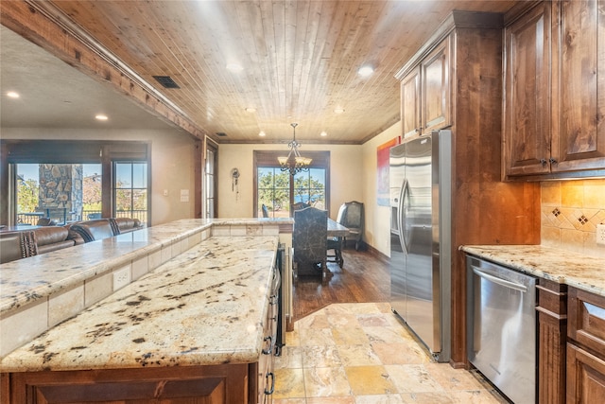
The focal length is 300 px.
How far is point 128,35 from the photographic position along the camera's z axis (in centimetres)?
229

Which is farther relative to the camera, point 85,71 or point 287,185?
point 287,185

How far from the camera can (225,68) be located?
9.44ft

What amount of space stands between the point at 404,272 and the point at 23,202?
7.21 m

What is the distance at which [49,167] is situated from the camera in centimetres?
602

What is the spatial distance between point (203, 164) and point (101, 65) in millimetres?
3112

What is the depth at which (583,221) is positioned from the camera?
74.3 inches

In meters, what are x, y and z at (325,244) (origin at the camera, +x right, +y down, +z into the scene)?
(0.34, 0.62, 4.34)

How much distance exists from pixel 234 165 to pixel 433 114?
16.9ft

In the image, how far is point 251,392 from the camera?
0.76 meters

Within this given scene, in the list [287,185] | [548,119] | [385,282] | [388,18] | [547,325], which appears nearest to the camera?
[547,325]

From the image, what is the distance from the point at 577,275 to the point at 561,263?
27 centimetres

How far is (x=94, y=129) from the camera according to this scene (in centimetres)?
573

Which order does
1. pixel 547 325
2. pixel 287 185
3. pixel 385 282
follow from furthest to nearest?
1. pixel 287 185
2. pixel 385 282
3. pixel 547 325

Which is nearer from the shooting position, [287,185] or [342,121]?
[342,121]

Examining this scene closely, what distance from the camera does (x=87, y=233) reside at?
2.99m

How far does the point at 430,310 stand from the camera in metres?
2.28

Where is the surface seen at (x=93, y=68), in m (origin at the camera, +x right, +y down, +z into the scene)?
(-1.71, -1.09, 2.44)

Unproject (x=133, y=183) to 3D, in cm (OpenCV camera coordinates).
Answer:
(-333, -37, 592)

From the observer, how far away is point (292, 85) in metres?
3.35

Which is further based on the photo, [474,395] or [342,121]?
[342,121]

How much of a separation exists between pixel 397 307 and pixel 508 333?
123 cm

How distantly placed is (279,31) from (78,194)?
5.87 meters
